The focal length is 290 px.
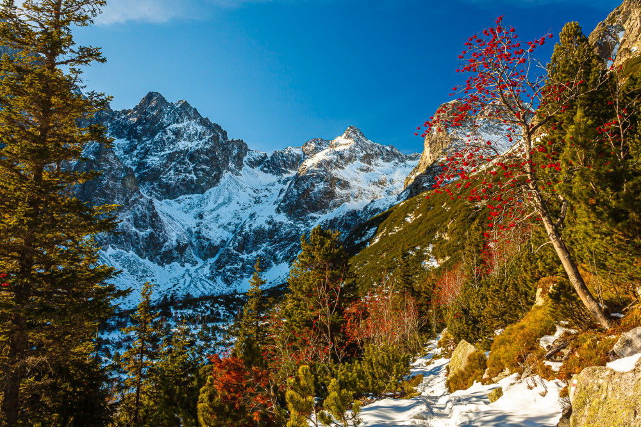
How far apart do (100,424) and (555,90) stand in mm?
17176

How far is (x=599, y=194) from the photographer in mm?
5383

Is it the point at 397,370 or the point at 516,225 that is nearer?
the point at 516,225

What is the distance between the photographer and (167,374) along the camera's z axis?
63.5 feet

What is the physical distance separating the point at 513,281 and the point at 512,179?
1013cm

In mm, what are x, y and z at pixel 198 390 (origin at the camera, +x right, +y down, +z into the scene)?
(-6680, 9678, 15844)

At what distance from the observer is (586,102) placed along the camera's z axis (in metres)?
12.9

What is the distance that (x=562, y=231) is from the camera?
9.35m

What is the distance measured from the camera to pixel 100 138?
34.9 feet

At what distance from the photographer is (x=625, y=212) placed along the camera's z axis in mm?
5383

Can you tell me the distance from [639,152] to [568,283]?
13.6 feet

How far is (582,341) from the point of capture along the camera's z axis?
19.4 ft

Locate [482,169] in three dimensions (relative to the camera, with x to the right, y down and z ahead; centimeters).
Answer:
(318, -87, 568)

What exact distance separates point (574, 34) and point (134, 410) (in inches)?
1318

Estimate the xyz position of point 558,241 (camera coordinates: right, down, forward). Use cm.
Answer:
(451, 52, 549)

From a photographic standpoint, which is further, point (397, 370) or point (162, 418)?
point (162, 418)

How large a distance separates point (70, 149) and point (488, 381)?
50.4 ft

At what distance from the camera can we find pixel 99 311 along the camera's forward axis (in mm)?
8906

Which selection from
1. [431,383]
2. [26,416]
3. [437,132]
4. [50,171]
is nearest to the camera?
[437,132]

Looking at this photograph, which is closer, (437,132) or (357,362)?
(437,132)

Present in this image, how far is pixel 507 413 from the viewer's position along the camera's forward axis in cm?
552

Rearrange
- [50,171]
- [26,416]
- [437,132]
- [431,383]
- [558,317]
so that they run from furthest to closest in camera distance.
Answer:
[431,383] → [50,171] → [26,416] → [558,317] → [437,132]

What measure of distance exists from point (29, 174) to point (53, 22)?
5448 millimetres
